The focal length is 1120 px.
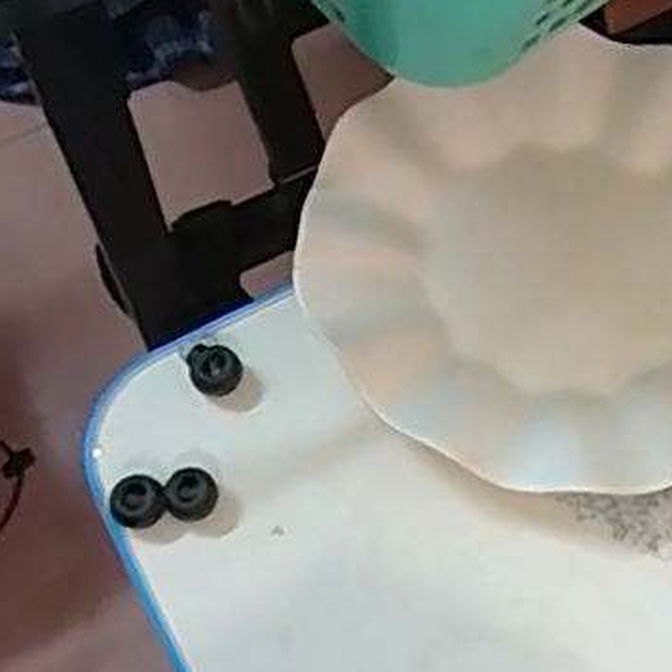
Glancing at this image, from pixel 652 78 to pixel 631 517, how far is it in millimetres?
173

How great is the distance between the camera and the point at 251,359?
408 millimetres

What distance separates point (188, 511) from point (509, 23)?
188mm

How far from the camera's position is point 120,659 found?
1008mm

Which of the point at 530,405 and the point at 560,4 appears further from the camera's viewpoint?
the point at 530,405

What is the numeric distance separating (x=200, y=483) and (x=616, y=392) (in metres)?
0.147

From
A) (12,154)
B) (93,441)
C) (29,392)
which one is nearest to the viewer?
(93,441)

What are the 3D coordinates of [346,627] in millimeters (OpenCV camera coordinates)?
(4, 95, 363)

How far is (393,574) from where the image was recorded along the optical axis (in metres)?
0.369

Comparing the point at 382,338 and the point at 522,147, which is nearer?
the point at 382,338

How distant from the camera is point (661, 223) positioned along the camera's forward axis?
42.1 cm

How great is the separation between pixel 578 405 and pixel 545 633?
0.261 ft

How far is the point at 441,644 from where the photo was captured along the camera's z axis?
0.360 meters

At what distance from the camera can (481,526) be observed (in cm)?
37.4

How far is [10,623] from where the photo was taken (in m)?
1.088

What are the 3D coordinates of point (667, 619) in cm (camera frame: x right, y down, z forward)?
(11.0, 9.4, 36.3)

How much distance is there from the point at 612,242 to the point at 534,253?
0.099 feet

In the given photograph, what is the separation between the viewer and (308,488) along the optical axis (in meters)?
0.385

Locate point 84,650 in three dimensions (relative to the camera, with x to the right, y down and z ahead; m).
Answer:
(-0.224, 0.281, 1.018)

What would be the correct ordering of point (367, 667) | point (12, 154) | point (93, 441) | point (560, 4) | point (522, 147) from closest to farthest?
point (560, 4) < point (367, 667) < point (93, 441) < point (522, 147) < point (12, 154)

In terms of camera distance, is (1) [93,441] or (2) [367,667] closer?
(2) [367,667]

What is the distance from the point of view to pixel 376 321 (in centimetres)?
39.2
